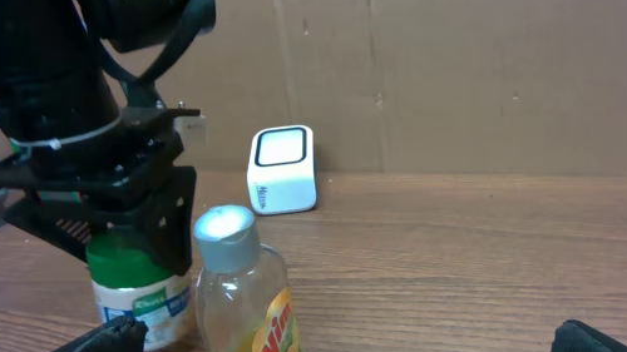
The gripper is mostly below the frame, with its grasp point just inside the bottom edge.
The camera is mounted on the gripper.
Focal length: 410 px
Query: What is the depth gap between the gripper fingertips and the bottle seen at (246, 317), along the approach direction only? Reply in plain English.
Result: The fingertips would draw even with the bottle seen at (246, 317) after a forward move of 9.4cm.
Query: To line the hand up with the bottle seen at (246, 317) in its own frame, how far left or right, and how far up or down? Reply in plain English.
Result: Aligning the claw with the bottle seen at (246, 317) in the gripper's own frame takes 6.0cm to the left and 7.9cm down.
